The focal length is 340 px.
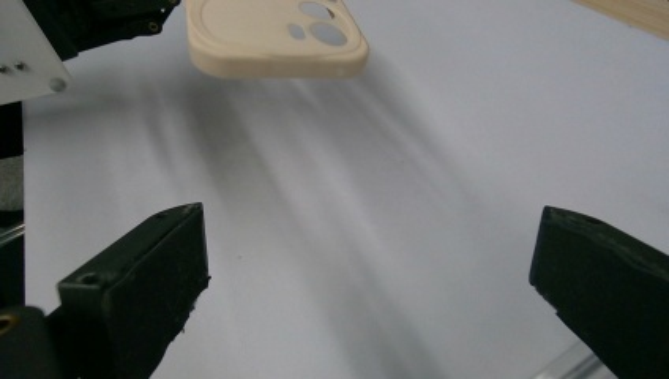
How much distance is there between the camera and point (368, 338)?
181 millimetres

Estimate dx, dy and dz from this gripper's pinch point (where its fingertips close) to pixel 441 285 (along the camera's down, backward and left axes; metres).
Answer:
(0.047, -0.079, -0.051)

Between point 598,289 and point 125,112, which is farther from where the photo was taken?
point 125,112

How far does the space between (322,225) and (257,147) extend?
9.1cm

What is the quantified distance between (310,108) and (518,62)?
17.7 cm

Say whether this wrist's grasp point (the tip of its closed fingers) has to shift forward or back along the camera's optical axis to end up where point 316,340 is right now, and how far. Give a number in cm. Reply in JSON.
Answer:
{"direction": "forward", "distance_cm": 7.2}

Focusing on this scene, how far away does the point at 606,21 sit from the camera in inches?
11.67

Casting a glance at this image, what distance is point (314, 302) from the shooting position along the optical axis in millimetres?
196

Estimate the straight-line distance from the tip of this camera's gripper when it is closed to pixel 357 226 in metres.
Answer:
0.11

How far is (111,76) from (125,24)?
19.3 centimetres

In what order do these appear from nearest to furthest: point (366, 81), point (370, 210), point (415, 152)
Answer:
point (370, 210), point (415, 152), point (366, 81)

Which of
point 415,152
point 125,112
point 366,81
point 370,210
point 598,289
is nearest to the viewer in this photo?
point 598,289

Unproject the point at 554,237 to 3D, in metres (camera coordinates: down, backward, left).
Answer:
(0.011, -0.079, -0.051)

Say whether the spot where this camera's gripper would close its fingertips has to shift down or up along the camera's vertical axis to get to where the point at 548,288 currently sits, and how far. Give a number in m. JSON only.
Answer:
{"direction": "down", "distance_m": 0.017}

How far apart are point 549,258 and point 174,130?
298 mm

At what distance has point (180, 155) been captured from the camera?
0.28m

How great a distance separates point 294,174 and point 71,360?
0.655 feet

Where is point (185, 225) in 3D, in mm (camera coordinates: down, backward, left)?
(8, -76, 33)

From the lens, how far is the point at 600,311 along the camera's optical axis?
0.07 metres

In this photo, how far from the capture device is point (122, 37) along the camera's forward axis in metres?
0.21

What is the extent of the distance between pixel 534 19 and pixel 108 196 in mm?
398

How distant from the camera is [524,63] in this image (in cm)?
28.2

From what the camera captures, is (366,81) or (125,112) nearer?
(366,81)

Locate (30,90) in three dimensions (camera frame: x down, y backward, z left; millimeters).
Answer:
(-49, -170, 151)

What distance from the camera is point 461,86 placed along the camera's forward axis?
27.7cm

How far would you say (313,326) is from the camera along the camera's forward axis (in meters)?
0.19
